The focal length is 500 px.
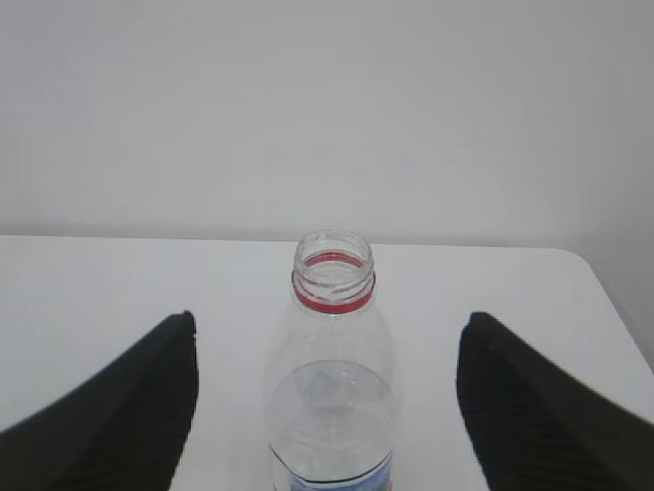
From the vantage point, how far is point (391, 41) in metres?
0.42

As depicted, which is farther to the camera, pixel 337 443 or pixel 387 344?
pixel 387 344

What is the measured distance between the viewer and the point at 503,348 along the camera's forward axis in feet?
0.32

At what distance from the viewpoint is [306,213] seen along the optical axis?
53.7 cm

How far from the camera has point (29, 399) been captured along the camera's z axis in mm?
383

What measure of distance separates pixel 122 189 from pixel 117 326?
156 mm

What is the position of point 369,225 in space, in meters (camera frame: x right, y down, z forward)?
(0.043, -0.002, 0.543)

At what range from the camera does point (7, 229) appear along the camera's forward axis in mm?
567

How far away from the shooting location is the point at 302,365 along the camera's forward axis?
0.19 metres

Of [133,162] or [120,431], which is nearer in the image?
[120,431]

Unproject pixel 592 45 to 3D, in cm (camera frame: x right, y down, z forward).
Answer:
(21.7, -15.0, 41.7)

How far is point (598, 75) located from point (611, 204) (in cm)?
14.6

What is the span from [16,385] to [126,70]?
27.4 centimetres

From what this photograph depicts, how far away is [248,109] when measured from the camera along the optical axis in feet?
1.53

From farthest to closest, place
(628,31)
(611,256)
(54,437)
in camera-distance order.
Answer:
(611,256), (628,31), (54,437)

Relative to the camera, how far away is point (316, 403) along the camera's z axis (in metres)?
0.20

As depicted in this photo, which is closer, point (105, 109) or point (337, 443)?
point (337, 443)

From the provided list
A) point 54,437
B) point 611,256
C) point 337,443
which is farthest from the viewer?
point 611,256

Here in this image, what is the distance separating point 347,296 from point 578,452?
110 mm

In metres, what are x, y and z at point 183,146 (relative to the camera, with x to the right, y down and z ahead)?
(-0.143, -0.079, 0.493)

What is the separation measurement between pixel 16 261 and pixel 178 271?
0.546ft

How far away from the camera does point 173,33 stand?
42.4cm

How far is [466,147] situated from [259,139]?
19.9cm
